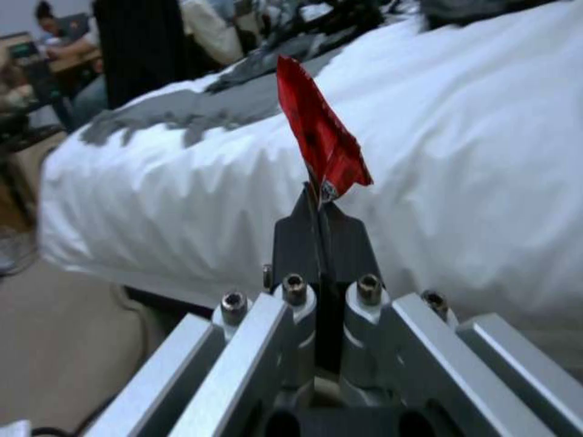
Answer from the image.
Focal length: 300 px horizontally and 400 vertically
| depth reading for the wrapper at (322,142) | 13 centimetres |
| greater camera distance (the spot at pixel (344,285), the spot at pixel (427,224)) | the spot at pixel (427,224) |
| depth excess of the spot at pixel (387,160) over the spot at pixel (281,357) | 19 centimetres |
